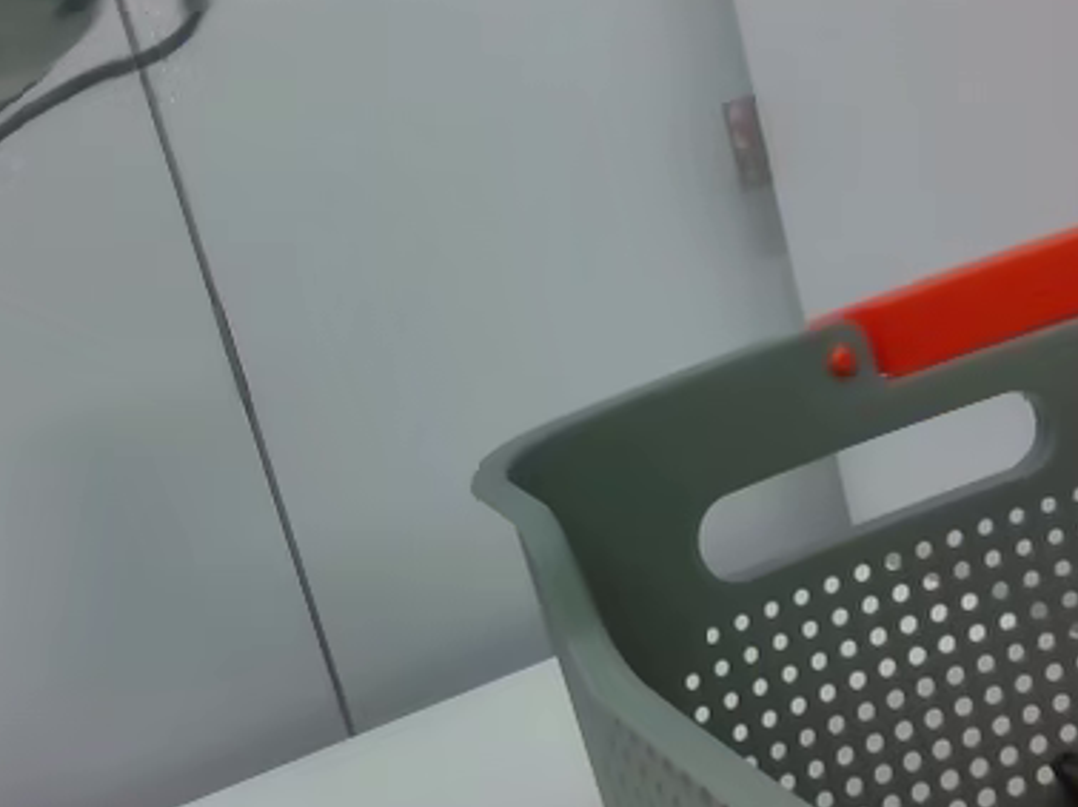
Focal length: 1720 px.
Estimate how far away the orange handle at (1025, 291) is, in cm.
49.7
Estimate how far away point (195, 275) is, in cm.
81.6
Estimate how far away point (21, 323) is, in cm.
80.3
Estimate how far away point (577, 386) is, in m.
0.86
